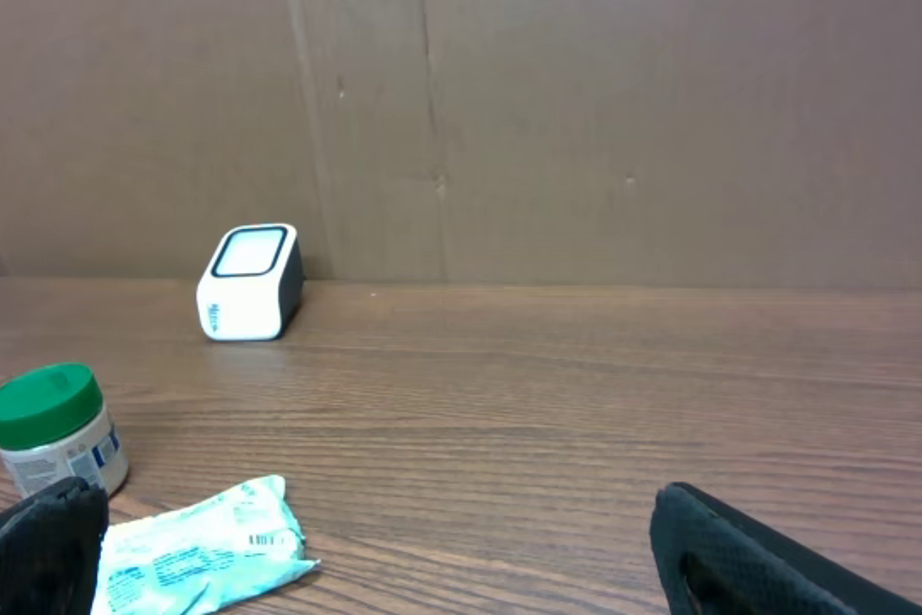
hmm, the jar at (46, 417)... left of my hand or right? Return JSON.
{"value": "left"}

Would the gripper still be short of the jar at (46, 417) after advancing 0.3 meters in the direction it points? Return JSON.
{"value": false}

